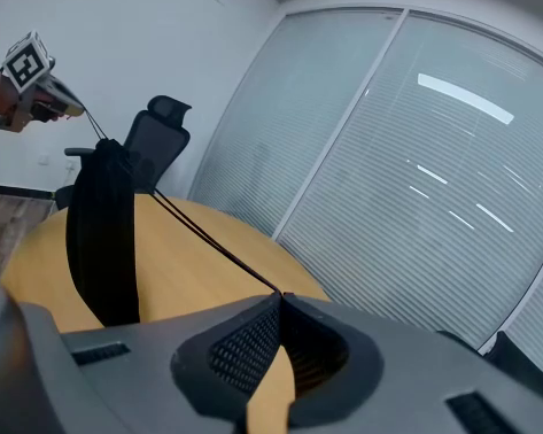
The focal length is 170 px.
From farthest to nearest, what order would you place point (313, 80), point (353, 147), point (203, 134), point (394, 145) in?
point (203, 134) > point (313, 80) > point (353, 147) > point (394, 145)

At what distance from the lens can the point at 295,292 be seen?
610 mm

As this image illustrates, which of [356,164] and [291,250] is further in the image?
[291,250]

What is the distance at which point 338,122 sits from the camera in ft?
2.407

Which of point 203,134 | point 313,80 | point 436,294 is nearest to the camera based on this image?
point 436,294

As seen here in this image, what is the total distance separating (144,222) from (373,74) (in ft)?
3.842

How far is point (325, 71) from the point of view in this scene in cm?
77.4

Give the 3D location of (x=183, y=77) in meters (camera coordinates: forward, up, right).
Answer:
(1.042, 1.059, -0.706)

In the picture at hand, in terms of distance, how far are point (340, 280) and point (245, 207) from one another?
0.703 meters

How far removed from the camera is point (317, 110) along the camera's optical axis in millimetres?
806

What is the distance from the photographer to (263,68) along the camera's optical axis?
43.05 inches

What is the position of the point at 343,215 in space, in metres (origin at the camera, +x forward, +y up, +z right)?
(0.714, 0.006, 0.314)

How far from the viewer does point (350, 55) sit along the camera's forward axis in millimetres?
676

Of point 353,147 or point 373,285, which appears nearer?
point 373,285

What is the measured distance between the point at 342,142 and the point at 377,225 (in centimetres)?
40.7

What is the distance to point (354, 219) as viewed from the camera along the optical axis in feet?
2.247

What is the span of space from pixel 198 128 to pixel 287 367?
5.368ft

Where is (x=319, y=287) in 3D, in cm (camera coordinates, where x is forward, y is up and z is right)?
(71.4, -31.2, 20.7)

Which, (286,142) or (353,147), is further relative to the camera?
(286,142)

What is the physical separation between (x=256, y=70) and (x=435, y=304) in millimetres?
1832

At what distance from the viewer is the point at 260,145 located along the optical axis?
1049mm

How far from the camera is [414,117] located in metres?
0.516

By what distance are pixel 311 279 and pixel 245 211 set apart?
1.924 feet
